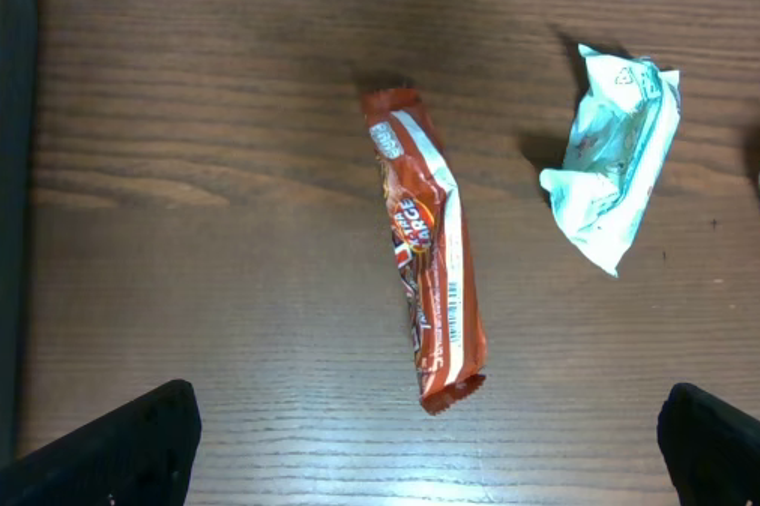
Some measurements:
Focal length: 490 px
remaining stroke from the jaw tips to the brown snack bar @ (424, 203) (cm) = 16.7
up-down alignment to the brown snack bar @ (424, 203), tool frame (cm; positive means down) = 2.3
